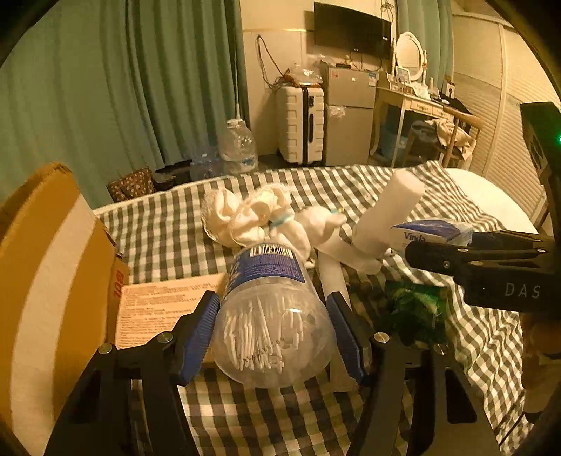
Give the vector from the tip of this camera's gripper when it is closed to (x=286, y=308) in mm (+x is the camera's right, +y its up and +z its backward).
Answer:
(7, 4, 36)

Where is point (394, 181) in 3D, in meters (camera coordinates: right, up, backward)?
(0.098, 0.047, -0.147)

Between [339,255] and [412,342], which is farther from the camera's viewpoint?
[339,255]

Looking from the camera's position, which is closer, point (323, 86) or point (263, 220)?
point (263, 220)

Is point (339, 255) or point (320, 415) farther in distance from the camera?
point (339, 255)

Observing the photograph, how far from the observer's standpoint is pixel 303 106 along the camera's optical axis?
47.66 inches

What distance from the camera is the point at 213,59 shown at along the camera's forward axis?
120.4 cm

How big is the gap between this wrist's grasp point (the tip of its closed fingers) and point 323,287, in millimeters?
69

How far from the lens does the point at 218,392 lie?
13.1cm

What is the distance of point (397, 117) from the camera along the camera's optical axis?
1359 mm

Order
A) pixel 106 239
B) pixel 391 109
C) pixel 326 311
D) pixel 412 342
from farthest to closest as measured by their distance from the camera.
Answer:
1. pixel 391 109
2. pixel 106 239
3. pixel 412 342
4. pixel 326 311

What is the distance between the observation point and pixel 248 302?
9.8cm

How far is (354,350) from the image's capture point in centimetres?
6.9

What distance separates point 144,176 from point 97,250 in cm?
150.3

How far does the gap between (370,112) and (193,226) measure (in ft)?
5.336

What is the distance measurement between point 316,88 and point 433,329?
1.492 meters

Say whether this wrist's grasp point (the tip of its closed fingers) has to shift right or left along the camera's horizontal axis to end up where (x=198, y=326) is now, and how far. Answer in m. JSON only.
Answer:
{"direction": "left", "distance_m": 0.031}

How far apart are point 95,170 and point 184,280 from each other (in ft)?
4.251

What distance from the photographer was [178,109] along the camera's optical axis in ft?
4.735

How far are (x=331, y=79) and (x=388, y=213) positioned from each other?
1435mm

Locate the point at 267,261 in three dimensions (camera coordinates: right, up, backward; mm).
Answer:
(-3, -12, -121)

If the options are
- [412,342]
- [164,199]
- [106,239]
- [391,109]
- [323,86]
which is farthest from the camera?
[391,109]

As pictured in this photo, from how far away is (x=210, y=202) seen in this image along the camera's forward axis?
0.688 feet

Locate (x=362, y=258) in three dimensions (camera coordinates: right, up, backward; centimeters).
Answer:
(8.9, -1.8, -19.9)

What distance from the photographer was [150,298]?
0.154 metres

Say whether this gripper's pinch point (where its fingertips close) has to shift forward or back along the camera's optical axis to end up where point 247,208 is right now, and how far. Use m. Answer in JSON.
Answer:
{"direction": "forward", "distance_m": 0.065}

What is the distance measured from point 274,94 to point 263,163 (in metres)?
0.592
